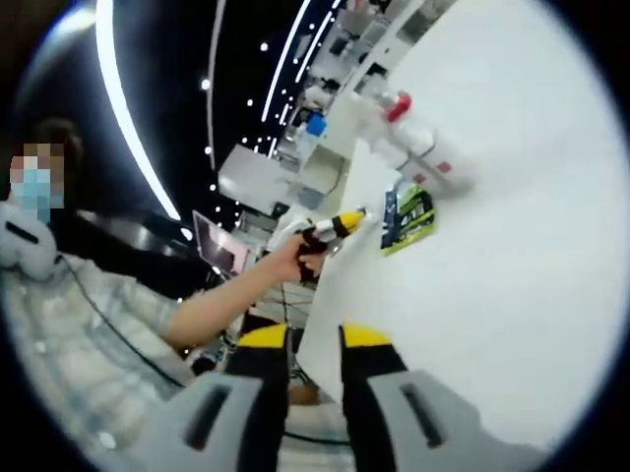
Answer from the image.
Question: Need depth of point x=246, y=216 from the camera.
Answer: 5562 millimetres

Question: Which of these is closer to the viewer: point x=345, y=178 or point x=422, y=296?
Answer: point x=422, y=296

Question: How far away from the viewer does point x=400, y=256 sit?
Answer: 288 millimetres

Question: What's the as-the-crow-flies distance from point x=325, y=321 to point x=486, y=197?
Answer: 388 millimetres

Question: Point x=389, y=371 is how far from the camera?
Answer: 65 millimetres

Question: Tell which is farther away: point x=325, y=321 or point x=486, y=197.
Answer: point x=325, y=321

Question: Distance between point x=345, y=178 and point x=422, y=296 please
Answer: 3293 millimetres

